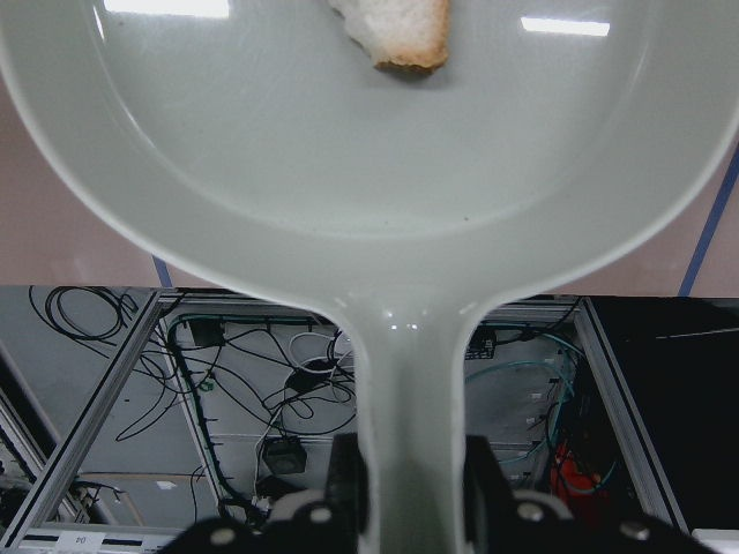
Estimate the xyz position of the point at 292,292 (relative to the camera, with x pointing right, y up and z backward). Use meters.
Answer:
(-0.023, -0.004, -0.154)

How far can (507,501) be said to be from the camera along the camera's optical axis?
0.119m

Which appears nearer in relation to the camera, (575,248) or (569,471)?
(575,248)

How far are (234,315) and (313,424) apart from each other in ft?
1.558

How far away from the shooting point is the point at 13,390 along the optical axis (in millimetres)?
1841

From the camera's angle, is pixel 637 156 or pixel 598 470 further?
pixel 598 470

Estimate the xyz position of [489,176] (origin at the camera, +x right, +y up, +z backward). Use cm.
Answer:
(4.3, 3.7, -19.6)

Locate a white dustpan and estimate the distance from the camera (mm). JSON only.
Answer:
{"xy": [380, 173], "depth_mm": 197}

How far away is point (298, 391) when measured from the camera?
1601 millimetres

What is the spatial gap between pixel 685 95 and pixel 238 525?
174mm

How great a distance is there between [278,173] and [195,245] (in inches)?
1.85

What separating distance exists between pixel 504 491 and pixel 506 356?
1.398 meters

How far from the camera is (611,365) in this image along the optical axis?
4.003ft

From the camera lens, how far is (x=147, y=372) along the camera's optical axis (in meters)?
1.637

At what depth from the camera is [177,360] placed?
155.4cm

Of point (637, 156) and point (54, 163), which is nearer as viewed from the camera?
point (54, 163)

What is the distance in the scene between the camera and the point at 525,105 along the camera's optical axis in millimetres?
193

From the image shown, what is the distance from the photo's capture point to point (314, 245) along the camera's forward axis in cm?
18.5
